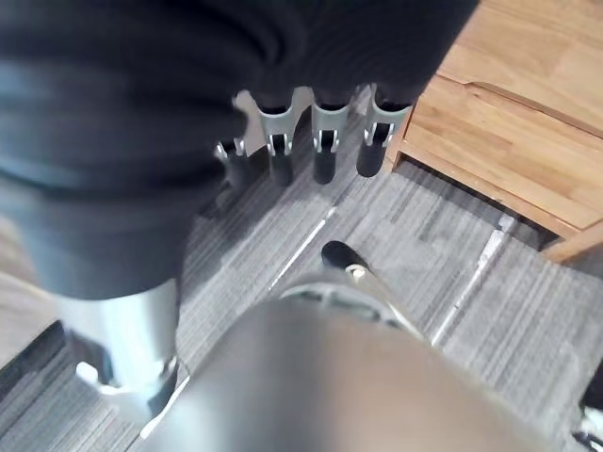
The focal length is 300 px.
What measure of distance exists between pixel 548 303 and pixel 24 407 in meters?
1.240

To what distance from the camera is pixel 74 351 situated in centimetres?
10.1

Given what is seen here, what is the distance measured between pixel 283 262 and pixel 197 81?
0.716 metres

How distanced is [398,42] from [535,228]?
0.886 meters

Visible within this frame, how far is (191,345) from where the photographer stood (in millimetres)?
714

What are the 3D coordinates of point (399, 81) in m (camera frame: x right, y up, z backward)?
(0.036, 0.051, -0.096)

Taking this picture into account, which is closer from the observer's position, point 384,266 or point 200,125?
point 200,125

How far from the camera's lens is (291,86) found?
0.087 meters

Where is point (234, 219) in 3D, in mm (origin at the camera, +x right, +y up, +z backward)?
(-150, 58, -839)

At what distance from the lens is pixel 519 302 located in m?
0.668

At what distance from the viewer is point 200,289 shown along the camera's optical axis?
2.508ft

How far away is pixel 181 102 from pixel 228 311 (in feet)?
2.347

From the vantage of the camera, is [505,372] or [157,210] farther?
[505,372]

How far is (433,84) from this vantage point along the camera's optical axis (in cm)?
55.5

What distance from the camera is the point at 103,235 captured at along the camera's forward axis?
0.071 meters

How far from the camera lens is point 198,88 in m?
0.064

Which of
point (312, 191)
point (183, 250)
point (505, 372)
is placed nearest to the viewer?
point (183, 250)

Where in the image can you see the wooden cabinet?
(509,104)
